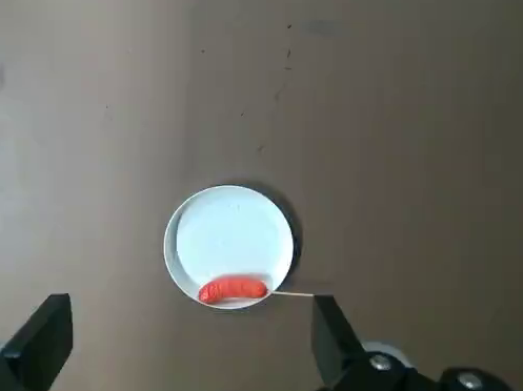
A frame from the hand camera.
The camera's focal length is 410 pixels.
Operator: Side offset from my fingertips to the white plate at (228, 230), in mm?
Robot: Right by 24 mm
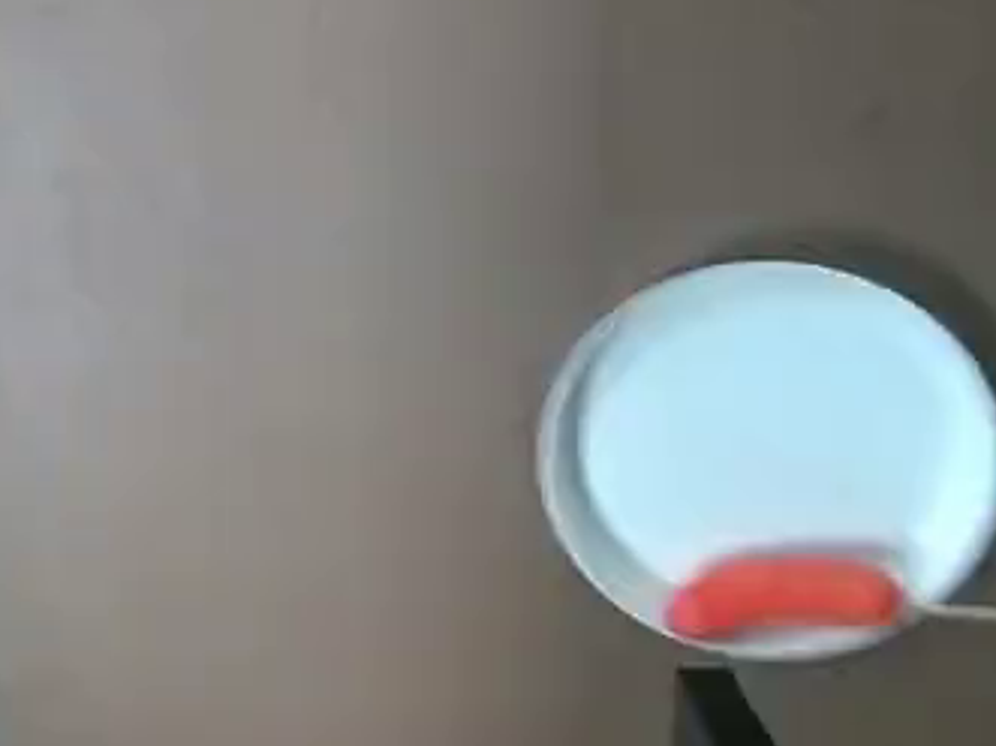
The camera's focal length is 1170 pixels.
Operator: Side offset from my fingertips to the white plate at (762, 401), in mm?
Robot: Right by 159 mm
